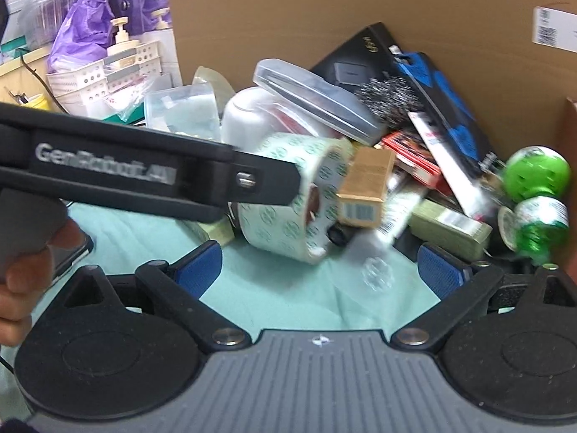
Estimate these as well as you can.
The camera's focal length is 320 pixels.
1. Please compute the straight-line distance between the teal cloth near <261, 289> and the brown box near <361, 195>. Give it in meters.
0.095
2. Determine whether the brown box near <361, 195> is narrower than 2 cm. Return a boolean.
False
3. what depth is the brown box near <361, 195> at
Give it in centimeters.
20.9
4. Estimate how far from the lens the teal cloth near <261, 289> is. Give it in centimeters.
20.5
